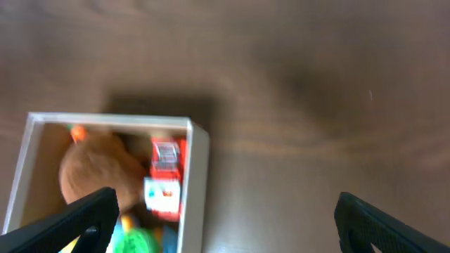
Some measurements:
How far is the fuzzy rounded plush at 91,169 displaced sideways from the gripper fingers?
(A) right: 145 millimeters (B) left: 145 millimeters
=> B
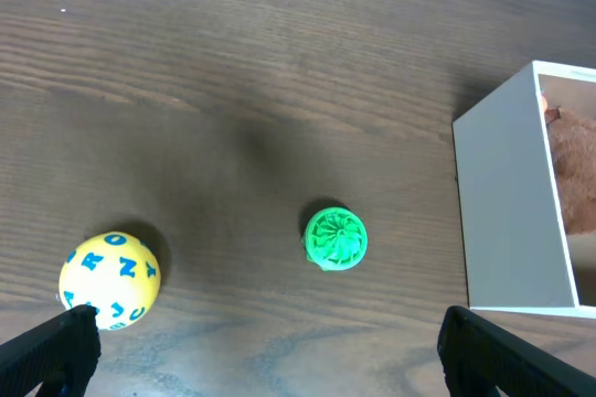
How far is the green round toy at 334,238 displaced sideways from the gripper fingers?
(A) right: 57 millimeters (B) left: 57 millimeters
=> A
